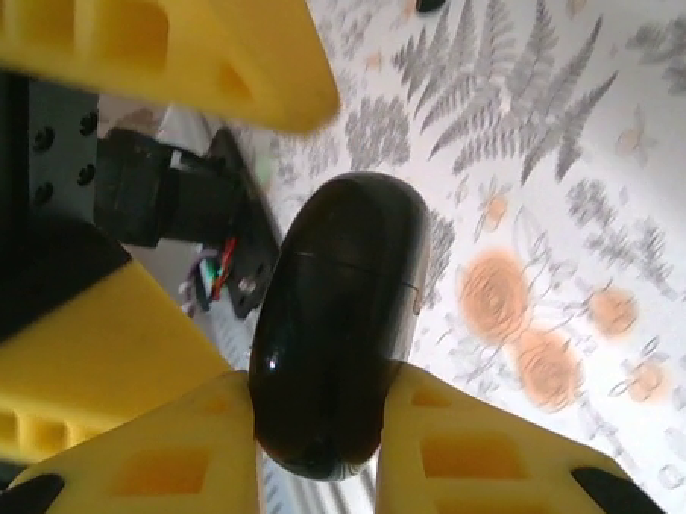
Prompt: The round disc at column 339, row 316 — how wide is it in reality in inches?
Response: Close to 0.8 in.

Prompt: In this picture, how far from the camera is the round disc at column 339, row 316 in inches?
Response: Somewhere near 3.1 in.

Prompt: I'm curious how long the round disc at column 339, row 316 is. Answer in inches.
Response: It comes to about 1.8 in.

